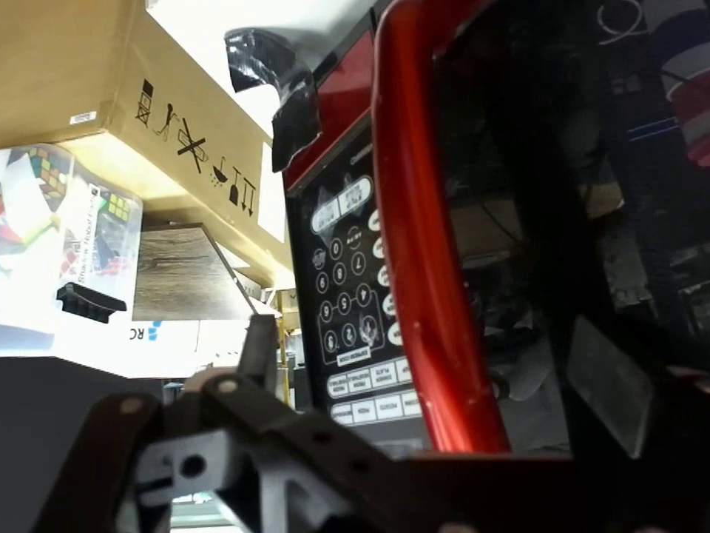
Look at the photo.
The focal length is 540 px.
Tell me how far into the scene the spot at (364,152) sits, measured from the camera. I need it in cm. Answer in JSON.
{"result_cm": 26.3}

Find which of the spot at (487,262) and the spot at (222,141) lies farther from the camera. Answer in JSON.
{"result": "spot at (222,141)"}

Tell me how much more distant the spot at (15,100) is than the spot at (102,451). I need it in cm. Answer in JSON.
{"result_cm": 75.8}

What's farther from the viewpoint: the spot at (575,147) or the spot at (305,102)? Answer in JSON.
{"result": "spot at (305,102)"}

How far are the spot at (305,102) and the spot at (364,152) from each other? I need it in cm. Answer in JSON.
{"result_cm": 5.9}

